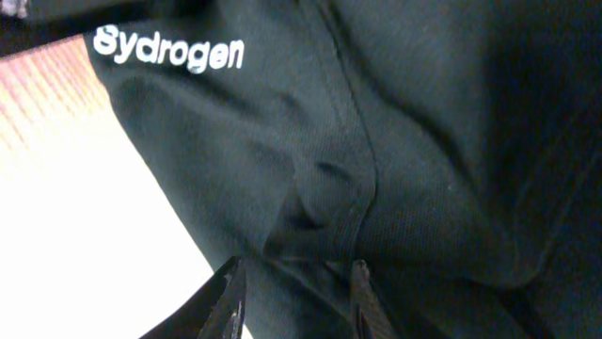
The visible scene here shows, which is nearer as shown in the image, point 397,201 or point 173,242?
point 397,201

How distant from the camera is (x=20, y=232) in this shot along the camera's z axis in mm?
138

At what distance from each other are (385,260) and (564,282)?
62 mm

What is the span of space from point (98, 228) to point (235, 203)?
0.066 meters

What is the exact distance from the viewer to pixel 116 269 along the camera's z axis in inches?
5.27

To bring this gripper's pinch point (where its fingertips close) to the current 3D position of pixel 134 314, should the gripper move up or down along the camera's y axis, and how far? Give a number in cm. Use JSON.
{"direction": "down", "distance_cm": 3.0}

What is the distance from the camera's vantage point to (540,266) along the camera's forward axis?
107mm

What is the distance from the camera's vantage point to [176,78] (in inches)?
4.62

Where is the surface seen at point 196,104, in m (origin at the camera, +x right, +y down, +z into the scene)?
(-0.040, -0.025, 0.119)

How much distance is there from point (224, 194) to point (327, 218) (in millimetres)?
42

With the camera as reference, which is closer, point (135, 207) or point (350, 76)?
point (350, 76)

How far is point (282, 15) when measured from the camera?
0.109 metres

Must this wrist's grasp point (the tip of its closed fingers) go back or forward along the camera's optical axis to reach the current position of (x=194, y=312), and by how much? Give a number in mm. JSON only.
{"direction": "back", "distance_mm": 34}

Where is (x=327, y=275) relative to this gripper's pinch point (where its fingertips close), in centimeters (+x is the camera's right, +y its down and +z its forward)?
(1.1, 0.6, 2.0)

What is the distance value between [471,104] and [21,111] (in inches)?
7.40

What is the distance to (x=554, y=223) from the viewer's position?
10.7 cm

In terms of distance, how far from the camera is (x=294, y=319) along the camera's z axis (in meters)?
0.117

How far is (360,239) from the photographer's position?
11.2cm

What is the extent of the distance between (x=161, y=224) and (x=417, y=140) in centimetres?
10.9

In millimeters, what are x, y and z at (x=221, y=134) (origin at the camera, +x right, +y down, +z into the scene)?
(-30, -13, 121)

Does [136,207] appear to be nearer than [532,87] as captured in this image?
No

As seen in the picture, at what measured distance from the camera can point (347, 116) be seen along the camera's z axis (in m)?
0.108

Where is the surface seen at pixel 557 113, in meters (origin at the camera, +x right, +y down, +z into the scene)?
(0.091, -0.019, 0.106)

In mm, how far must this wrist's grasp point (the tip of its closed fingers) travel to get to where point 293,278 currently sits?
25

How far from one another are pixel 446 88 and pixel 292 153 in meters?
0.059
